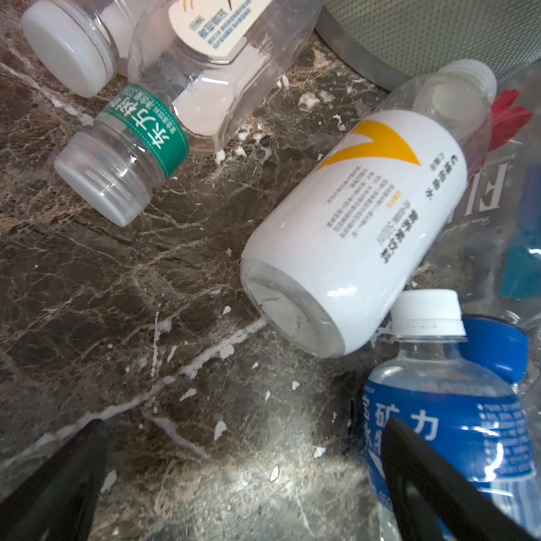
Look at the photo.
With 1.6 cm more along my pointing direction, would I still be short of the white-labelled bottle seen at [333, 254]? Yes.
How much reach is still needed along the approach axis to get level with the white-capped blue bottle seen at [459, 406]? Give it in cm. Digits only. 1.9
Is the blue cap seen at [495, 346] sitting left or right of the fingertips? right
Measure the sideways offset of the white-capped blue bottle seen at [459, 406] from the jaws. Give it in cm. right: 8.6
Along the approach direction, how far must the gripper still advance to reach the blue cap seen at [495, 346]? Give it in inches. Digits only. 2.0
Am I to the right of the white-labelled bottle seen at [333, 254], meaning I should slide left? No.
